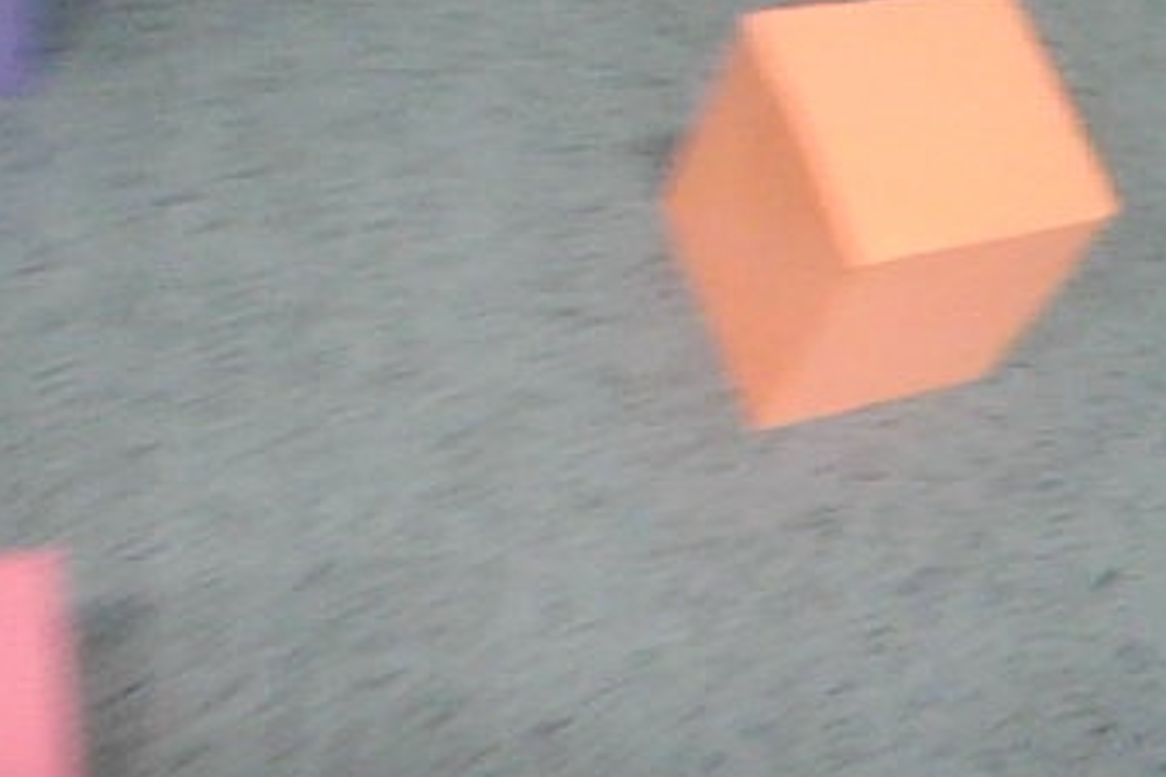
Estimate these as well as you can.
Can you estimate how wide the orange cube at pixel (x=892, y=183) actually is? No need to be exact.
8 centimetres
